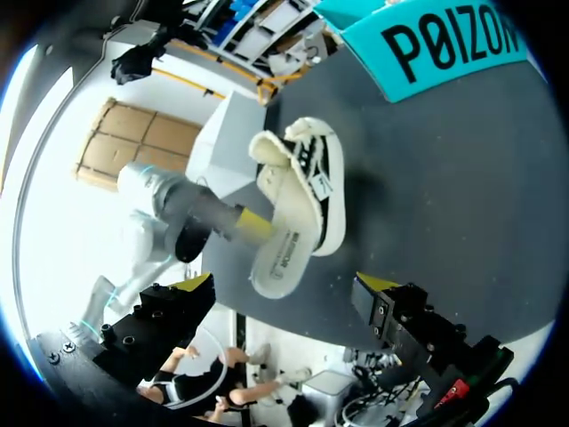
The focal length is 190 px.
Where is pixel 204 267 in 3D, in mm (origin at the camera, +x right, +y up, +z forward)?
(-320, -225, 685)

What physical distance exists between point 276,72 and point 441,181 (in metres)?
2.577

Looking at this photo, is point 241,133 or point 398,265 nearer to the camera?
point 398,265

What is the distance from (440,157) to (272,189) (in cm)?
25.4

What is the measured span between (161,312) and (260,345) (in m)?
1.763

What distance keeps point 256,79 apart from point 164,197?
6.951 feet

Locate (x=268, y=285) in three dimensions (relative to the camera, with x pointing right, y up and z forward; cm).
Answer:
(-1.9, -8.4, 20.3)

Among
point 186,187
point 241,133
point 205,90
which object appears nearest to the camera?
point 186,187

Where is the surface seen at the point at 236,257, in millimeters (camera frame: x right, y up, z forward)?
(-136, -130, 505)

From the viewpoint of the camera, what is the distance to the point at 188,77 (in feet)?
5.150

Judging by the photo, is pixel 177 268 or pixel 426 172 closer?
pixel 426 172

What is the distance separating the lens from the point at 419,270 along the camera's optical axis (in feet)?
0.575

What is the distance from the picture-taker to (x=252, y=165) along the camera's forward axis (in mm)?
520

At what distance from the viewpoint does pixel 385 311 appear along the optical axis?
0.061 metres

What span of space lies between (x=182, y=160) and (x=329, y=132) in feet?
4.821

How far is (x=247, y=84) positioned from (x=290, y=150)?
2248mm

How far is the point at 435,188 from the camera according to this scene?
0.588ft

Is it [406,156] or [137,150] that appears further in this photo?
[137,150]

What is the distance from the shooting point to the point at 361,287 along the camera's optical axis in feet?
0.283

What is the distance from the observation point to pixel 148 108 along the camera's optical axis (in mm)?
1230

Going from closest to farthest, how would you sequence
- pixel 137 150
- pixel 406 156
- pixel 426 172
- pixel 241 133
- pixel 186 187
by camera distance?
pixel 426 172 → pixel 406 156 → pixel 186 187 → pixel 241 133 → pixel 137 150

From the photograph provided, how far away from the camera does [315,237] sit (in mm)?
239

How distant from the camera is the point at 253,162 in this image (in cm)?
52.6
